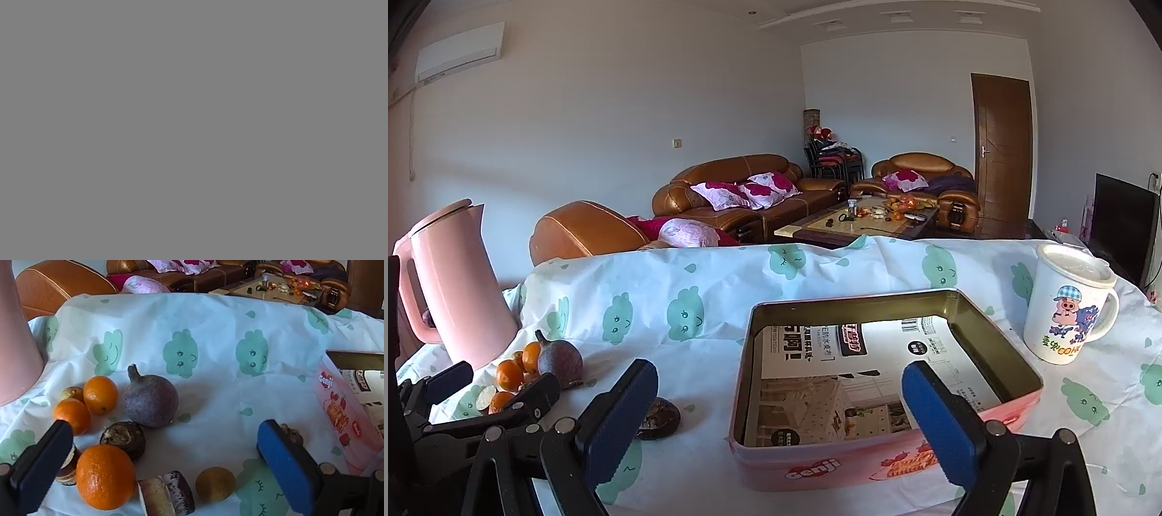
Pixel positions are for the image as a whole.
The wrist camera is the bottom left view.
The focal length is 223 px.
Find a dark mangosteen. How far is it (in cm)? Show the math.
Location: (122, 439)
Edges: (106, 427), (145, 448)
Size in the image = √((145 - 106)² + (448 - 427)²) = 44 px
Physical size ≈ 3.5 cm
Distance from the camera = focal length · physical size / size in the image = 223 · 3.5 / 44 = 17.7 cm
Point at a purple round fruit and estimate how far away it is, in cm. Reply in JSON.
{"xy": [149, 400], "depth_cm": 17.9}
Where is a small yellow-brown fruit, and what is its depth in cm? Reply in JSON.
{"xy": [215, 483], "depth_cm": 12.9}
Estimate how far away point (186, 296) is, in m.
0.308
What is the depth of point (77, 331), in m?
0.296
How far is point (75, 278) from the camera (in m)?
1.050
